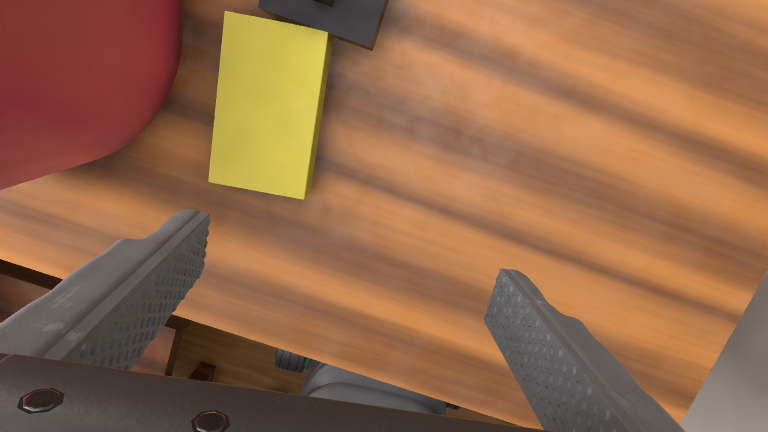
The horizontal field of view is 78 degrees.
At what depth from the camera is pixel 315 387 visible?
770mm

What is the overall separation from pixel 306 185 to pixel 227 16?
0.16 metres

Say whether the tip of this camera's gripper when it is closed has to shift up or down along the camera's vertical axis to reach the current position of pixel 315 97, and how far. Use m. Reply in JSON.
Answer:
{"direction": "up", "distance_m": 0.125}

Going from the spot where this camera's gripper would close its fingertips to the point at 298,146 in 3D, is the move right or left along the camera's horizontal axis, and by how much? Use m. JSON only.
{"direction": "left", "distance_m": 0.066}

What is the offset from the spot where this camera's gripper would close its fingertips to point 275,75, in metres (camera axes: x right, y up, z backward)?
(-0.083, 0.143, -0.234)

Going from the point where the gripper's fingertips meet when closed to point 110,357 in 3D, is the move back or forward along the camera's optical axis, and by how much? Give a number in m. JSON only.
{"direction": "back", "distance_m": 0.079}

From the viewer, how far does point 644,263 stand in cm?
48.1

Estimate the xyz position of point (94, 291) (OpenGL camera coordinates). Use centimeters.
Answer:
(-6.4, -1.7, -10.6)

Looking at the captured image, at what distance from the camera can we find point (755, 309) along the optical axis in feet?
2.93

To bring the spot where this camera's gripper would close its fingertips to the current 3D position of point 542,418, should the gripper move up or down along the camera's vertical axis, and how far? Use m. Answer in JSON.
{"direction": "down", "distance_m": 0.036}

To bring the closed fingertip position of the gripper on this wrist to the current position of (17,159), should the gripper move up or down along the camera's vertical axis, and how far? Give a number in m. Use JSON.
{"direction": "up", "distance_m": 0.056}

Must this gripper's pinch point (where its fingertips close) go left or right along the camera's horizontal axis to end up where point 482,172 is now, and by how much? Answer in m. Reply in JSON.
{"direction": "right", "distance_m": 0.107}

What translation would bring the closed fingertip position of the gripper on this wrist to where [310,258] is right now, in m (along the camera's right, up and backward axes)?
(-0.064, -0.023, -0.307)

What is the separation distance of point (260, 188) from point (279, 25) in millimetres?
143

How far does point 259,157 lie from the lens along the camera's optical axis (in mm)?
435

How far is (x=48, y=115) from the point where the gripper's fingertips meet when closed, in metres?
0.24

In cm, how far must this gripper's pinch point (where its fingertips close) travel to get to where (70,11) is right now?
23.7

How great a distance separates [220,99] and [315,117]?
8.5 centimetres

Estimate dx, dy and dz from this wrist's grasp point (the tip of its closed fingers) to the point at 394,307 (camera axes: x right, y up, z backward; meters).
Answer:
(0.022, -0.075, -0.316)

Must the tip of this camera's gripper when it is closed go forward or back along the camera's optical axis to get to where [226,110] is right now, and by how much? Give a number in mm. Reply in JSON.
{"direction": "forward", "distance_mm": 242}
